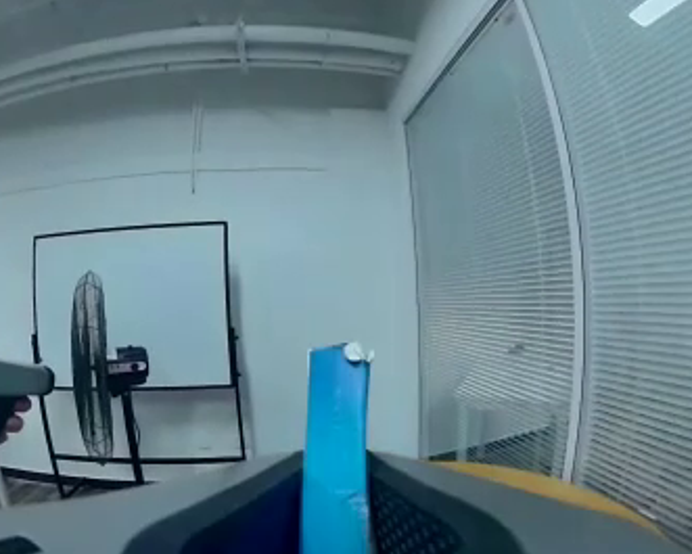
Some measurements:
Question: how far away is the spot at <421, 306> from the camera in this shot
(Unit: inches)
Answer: 76.5

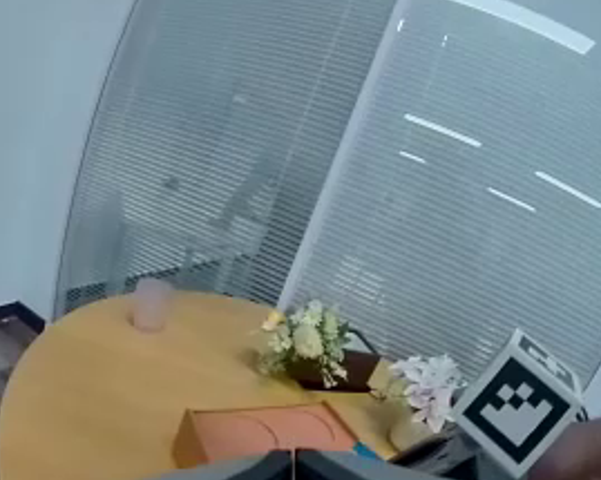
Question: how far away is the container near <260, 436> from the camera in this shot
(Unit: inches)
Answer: 15.9

